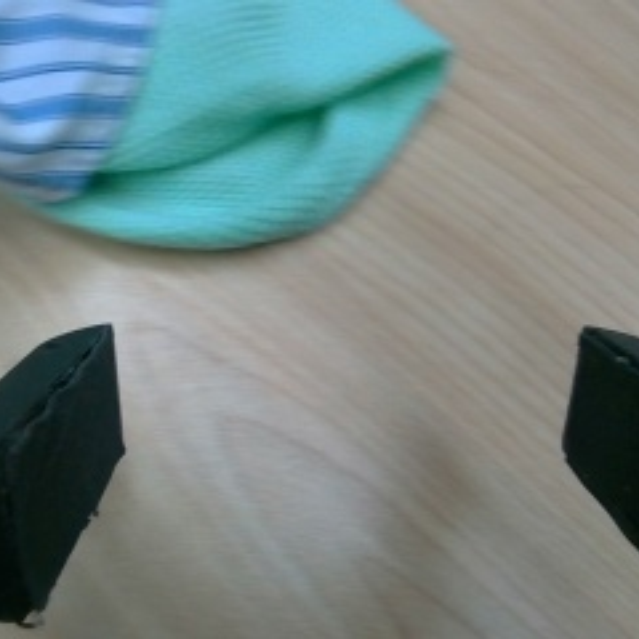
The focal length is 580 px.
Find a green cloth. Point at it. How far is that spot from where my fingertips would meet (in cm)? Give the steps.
Where the fingertips would meet: pixel (337, 352), depth ≈ 11.2 cm
Green cloth: pixel (291, 83), depth ≈ 14.6 cm
Ahead = object depth - fingertip depth = 14.6 - 11.2 = 3.4 cm
Right of the fingertips ≈ -0.9 cm
Down from the fingertips ≈ -6.6 cm
Distance = √(ahead² + right² + down²) = √(3.4² + (-0.9)² + (-6.6)²) = 7.5 cm
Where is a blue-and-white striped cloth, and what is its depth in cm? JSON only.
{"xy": [3, 75], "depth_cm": 12.8}
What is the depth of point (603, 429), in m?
0.087
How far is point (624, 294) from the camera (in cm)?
15.3
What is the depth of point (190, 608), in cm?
10.8
